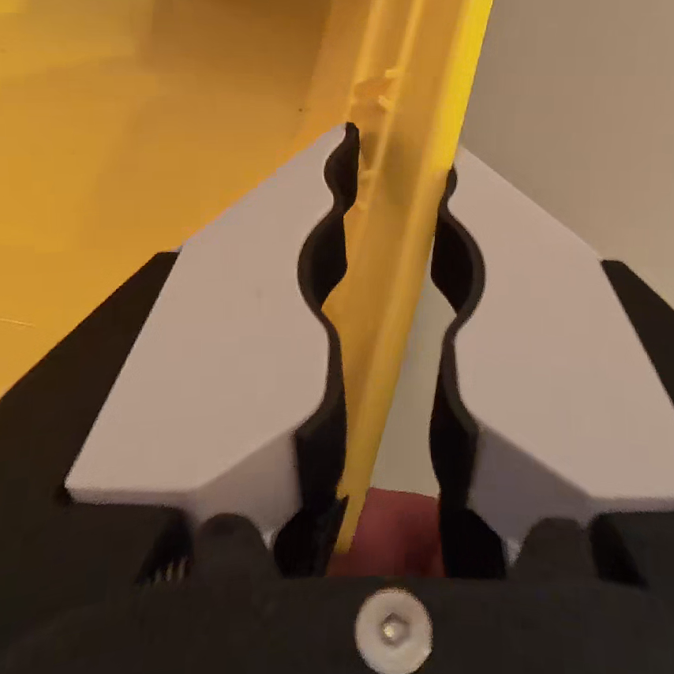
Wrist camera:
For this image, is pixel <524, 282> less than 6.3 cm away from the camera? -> No.
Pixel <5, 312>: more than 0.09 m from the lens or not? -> Yes.
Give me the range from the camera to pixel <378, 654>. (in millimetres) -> 56 mm.
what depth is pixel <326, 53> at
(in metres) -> 0.18 m.
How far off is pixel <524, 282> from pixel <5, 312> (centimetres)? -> 16 cm.
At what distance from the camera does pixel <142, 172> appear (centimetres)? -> 19 cm.
